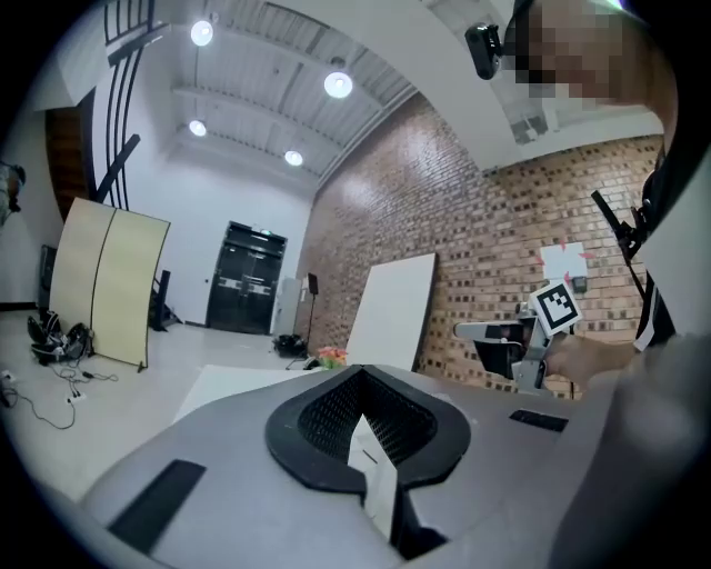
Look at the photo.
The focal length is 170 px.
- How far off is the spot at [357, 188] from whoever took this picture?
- 313.7 cm.
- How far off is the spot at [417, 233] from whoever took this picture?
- 170.9 cm.
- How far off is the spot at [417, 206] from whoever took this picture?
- 177.6 cm.
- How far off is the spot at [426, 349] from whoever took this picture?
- 135.4 cm.
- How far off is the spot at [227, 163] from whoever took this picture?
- 402.7 cm.
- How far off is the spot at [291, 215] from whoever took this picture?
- 548.8 cm.
